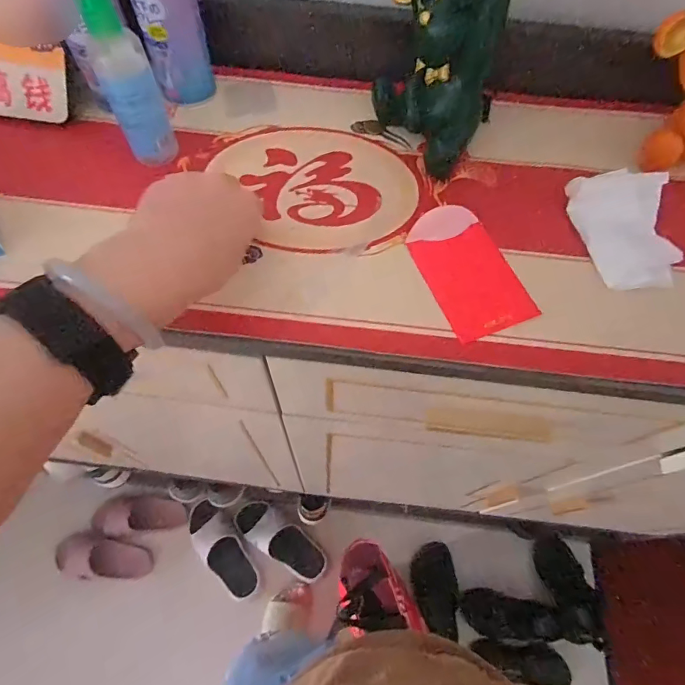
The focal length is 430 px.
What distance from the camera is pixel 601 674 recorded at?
1.031 m

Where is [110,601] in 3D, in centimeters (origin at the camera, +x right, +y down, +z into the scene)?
(-61.4, 68.5, 115.0)

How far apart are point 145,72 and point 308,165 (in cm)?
14.2

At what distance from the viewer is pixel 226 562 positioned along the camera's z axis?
114.0 centimetres

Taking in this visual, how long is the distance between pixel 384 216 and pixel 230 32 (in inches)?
9.87

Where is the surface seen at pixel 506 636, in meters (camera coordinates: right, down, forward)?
(0.399, 0.716, 1.056)

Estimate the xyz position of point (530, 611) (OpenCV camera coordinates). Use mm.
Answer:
(472, 674, 1089)

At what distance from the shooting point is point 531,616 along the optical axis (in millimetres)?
1082

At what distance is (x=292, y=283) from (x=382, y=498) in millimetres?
785

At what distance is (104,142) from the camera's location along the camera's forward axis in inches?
16.01

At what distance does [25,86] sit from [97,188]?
0.096 meters

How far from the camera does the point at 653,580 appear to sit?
3.655 feet

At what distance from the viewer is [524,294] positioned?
33.2 centimetres

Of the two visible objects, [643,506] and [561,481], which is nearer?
[561,481]

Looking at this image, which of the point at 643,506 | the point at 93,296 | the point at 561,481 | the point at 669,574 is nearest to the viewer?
the point at 93,296

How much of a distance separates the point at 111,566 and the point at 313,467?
65.3cm

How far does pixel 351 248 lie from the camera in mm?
351

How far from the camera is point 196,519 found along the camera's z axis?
3.892 feet

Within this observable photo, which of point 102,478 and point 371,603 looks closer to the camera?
point 371,603

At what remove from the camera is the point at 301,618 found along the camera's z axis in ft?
3.580

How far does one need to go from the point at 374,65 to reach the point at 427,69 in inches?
2.11

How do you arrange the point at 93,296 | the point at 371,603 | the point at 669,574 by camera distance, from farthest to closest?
the point at 669,574 > the point at 371,603 > the point at 93,296

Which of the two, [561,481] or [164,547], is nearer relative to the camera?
[561,481]
